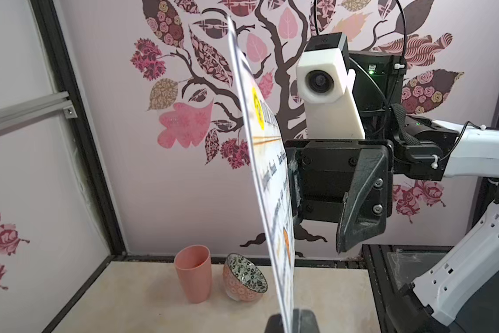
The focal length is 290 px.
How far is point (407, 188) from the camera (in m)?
0.776
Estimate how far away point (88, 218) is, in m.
0.790
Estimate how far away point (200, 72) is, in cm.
68.4
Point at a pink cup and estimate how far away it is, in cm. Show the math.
Pixel: (190, 273)
Opposite edges: (178, 276), (211, 272)
Size in the image = sqrt((211 - 178)^2 + (276 - 272)^2) = 33 px
True size ≈ 7.1 cm
Distance = focal length * true size / size in the image = 290 * 7.1 / 33 = 62.4 cm
